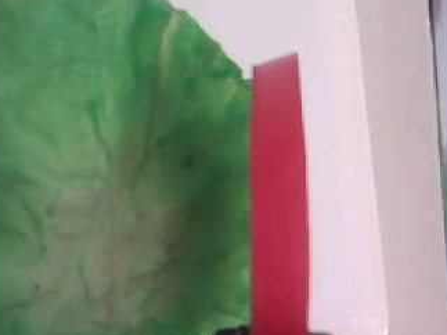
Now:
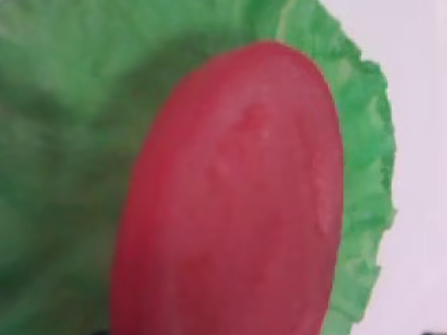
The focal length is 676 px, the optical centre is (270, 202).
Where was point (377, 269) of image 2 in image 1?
hidden
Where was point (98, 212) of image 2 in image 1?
out of view
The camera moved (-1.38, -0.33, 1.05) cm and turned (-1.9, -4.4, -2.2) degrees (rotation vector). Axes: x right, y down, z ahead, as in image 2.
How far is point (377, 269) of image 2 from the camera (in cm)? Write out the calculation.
In image 1: hidden, so can't triangulate
Estimated depth ~ 18.9 cm
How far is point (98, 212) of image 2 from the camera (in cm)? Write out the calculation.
In image 1: out of view, so can't triangulate
Estimated depth ~ 14.0 cm
